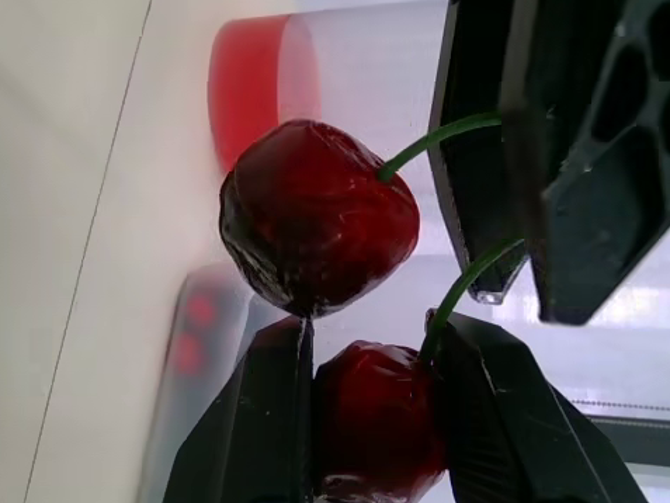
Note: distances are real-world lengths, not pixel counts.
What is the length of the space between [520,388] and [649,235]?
0.97 inches

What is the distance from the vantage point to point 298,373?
0.249ft

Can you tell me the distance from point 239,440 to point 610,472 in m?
0.042

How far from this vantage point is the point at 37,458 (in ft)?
0.857

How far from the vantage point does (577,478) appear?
5.8cm

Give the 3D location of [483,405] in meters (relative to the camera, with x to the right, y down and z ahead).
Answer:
(0.019, 0.020, 0.071)

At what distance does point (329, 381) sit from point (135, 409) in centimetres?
30.6

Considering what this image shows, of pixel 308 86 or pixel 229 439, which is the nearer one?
pixel 229 439

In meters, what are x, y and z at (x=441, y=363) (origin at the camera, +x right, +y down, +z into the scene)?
(0.017, 0.018, 0.089)

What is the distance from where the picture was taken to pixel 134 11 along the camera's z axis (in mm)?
348

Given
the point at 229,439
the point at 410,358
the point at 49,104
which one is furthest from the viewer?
the point at 49,104

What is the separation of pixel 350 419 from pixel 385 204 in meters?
0.032

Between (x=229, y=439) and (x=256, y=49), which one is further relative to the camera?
(x=256, y=49)

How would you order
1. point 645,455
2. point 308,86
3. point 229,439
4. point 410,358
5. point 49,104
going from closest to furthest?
point 229,439
point 410,358
point 49,104
point 308,86
point 645,455

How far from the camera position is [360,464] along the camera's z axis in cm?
7.6

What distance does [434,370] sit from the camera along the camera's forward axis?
0.286 ft

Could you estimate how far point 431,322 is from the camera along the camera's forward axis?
0.297 ft

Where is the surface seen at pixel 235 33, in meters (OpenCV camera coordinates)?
(-0.081, -0.178, 0.458)

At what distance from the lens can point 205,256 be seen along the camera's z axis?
17.63 inches

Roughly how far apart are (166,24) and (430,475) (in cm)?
38.4

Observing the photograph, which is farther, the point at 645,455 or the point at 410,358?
the point at 645,455

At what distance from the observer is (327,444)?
0.254 ft

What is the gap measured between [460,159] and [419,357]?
33 millimetres
